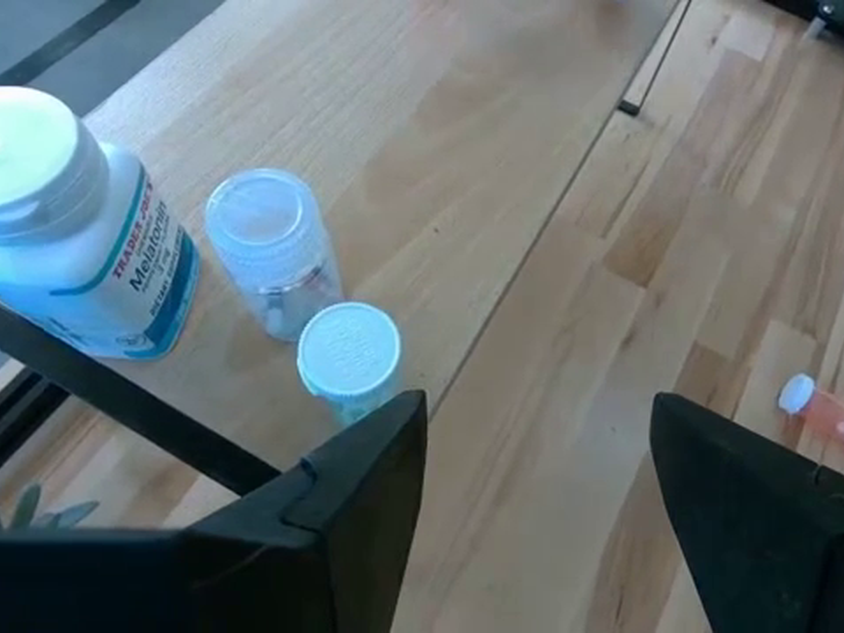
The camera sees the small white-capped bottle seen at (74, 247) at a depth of 149 mm.
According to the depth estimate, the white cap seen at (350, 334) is 149 mm from the camera.
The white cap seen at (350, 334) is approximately 26 mm in width.
